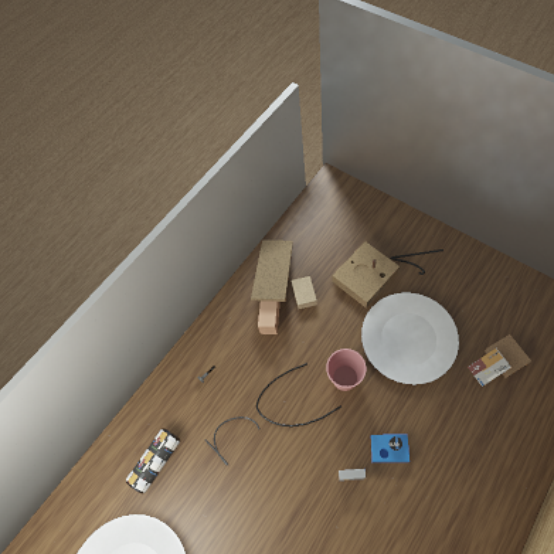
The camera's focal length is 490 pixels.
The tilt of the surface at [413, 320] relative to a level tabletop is 1°.
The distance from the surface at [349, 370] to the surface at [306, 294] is 224 mm.
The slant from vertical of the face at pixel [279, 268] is 72°.
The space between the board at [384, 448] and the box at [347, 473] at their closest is 24 mm.
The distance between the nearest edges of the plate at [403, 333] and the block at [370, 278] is 14 mm.
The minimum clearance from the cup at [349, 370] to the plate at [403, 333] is 36 mm.
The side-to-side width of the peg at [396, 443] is 29 mm.
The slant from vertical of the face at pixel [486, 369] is 69°.
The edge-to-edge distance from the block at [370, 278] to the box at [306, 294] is 57 mm.
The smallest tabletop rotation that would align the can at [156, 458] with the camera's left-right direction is 57°.
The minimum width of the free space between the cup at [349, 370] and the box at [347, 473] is 172 mm.
